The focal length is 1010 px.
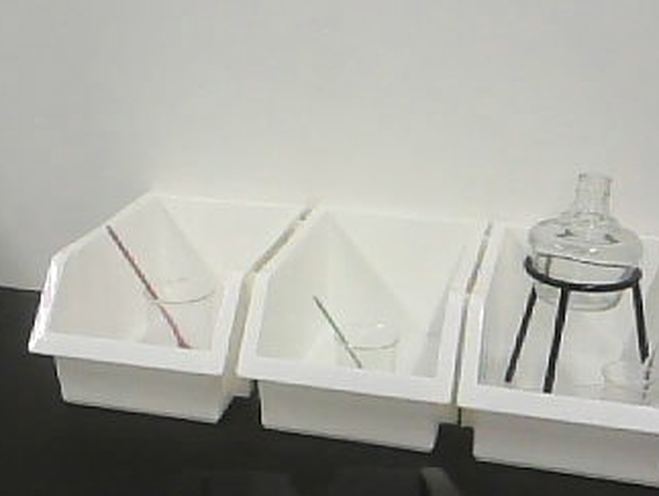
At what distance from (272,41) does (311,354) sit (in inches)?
10.44

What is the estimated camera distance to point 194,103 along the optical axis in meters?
0.883

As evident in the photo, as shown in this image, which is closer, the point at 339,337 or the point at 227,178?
the point at 339,337

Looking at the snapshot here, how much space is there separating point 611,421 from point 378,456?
16.1 cm

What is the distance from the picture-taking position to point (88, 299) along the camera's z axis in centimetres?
77.7

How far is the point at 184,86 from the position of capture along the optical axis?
88.0 centimetres

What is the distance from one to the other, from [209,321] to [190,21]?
26.2cm

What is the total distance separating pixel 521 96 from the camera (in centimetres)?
81.7

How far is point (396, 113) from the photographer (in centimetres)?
84.6

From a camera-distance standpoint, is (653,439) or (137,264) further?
(137,264)

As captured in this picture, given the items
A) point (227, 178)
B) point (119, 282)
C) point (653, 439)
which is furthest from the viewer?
point (227, 178)

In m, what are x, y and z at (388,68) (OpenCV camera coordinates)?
(0.049, -0.147, 0.834)

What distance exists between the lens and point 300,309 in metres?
0.790

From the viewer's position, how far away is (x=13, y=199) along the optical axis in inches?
37.69

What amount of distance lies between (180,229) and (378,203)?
0.181 meters

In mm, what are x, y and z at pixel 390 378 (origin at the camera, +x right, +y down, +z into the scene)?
(42, 89, 679)

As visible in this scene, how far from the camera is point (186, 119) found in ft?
2.921

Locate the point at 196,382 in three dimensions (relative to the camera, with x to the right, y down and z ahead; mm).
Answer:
(-96, 98, 726)

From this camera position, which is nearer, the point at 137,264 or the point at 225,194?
the point at 137,264

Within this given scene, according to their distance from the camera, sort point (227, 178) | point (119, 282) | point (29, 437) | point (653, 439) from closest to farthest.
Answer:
point (653, 439)
point (29, 437)
point (119, 282)
point (227, 178)

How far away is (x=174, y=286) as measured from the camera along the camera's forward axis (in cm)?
85.6

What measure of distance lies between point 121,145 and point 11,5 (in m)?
0.153

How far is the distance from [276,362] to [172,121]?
293 millimetres
